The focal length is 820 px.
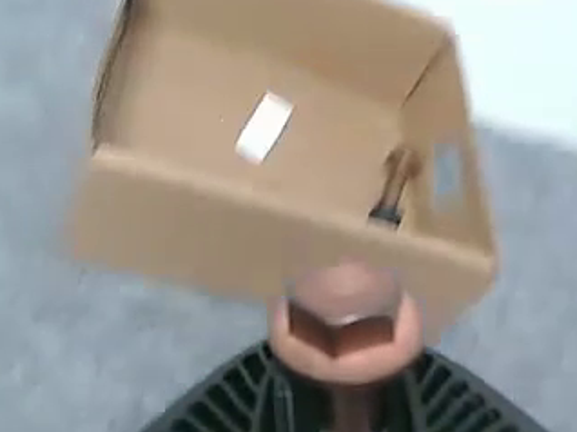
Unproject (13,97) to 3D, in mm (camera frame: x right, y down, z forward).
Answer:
(-132, -58, 418)

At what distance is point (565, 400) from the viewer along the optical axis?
43.4 centimetres

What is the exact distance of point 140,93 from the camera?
0.449 metres

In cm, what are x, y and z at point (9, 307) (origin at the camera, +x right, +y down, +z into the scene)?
(-11.1, 3.7, 34.8)

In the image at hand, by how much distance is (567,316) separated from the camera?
478mm

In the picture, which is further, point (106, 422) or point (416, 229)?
point (416, 229)

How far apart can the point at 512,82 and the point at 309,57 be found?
0.488 feet

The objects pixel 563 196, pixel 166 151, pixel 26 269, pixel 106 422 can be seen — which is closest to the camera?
pixel 106 422

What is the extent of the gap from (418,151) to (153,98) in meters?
0.158

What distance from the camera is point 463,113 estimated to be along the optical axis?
1.491 ft

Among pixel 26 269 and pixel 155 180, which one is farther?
pixel 26 269

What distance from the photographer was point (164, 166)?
0.334 metres

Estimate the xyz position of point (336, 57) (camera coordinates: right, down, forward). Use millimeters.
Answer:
(30, -99, 508)

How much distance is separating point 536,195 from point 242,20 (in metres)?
0.225

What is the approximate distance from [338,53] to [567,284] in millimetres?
203

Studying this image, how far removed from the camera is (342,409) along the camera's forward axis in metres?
0.119

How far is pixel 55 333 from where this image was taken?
34.8cm

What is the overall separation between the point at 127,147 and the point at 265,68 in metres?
0.120

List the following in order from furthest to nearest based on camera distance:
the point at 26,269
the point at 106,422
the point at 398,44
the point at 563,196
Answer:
the point at 563,196
the point at 398,44
the point at 26,269
the point at 106,422

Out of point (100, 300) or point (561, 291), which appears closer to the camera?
point (100, 300)

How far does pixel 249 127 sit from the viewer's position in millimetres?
465

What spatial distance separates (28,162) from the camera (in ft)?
1.300

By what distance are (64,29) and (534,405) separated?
1.058 ft
